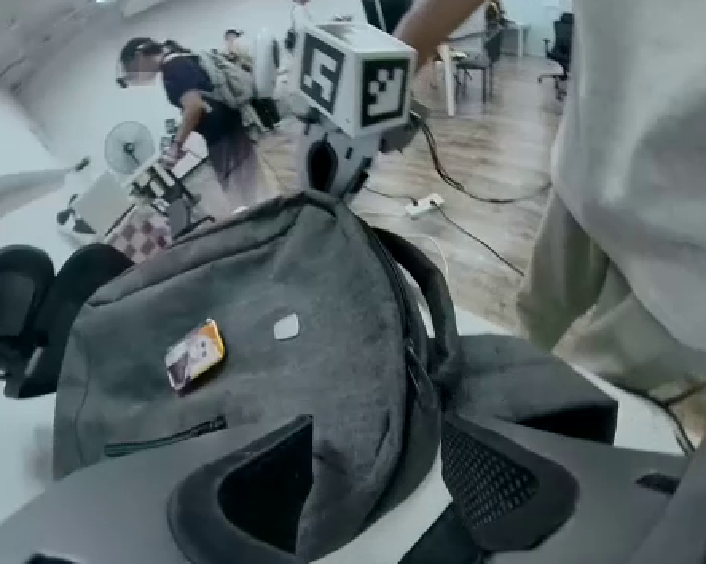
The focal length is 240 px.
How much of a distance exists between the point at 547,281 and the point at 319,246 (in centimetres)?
36.8

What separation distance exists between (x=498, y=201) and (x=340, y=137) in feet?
4.54

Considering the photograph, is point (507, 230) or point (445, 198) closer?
point (507, 230)

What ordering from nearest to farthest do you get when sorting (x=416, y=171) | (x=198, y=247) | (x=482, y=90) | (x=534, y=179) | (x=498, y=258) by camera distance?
(x=198, y=247) → (x=498, y=258) → (x=534, y=179) → (x=416, y=171) → (x=482, y=90)

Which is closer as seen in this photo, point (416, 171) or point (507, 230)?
point (507, 230)

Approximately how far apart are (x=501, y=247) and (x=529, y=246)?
0.15 meters

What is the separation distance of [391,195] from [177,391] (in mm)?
1600

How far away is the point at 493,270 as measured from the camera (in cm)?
101.9

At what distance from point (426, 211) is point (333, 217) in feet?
4.21

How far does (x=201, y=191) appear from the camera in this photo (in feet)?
9.12

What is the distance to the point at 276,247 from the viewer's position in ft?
0.73

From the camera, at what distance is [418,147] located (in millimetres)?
1834

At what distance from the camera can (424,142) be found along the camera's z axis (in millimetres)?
1851

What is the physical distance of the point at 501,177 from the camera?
4.427 ft

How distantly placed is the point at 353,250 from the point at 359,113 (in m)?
0.10

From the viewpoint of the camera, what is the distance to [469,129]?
1801mm

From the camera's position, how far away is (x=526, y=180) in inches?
50.06

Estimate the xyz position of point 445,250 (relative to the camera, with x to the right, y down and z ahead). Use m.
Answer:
(0.469, -0.164, 1.170)

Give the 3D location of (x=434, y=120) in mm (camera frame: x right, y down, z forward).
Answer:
(765, -1615, 2065)

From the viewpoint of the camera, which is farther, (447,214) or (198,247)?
(447,214)

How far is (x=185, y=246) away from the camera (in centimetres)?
23.8

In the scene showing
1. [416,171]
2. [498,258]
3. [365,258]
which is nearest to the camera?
[365,258]

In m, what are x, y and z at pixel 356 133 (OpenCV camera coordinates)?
(0.001, -0.113, 0.169)
